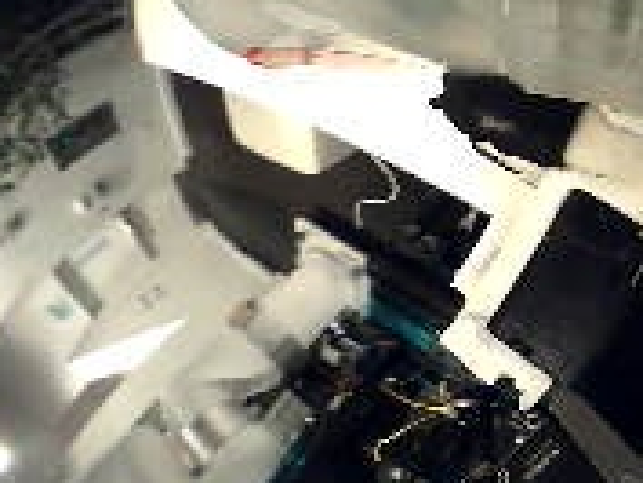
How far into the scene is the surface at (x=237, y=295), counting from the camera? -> 3195 mm
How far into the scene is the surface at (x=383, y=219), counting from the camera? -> 1420 mm
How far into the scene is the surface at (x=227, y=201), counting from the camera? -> 3034 mm
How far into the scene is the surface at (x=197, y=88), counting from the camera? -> 2272 mm
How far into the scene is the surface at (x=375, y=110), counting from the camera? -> 298 mm
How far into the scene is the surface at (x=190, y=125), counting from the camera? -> 2766 mm
